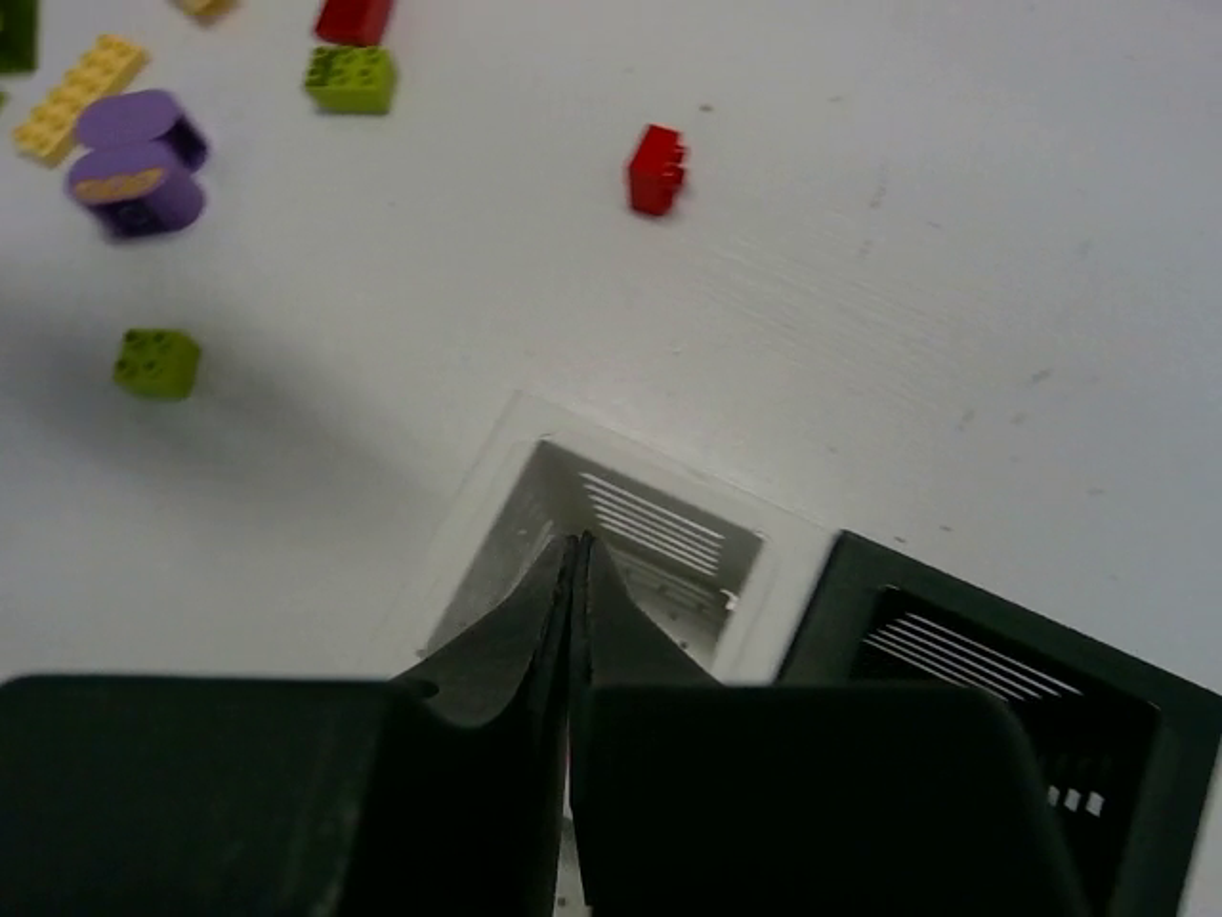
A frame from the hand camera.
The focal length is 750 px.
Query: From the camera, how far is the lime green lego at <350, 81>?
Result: about 43.7 cm
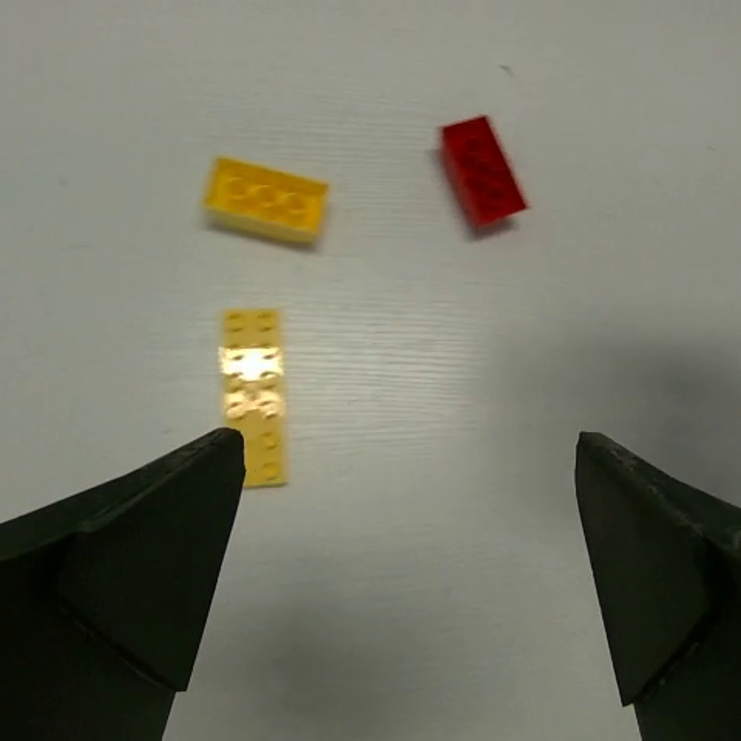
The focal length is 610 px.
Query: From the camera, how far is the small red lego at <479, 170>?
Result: about 36.3 cm
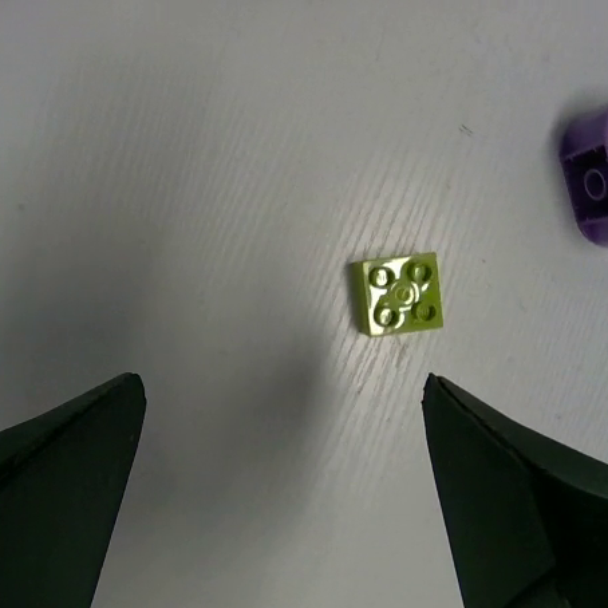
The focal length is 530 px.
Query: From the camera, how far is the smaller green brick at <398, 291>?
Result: about 21.4 cm
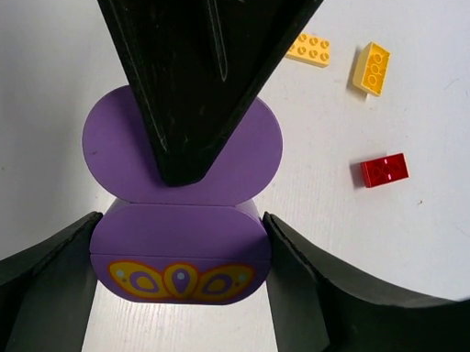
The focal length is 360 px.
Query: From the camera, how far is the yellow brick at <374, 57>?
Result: about 45.0 cm
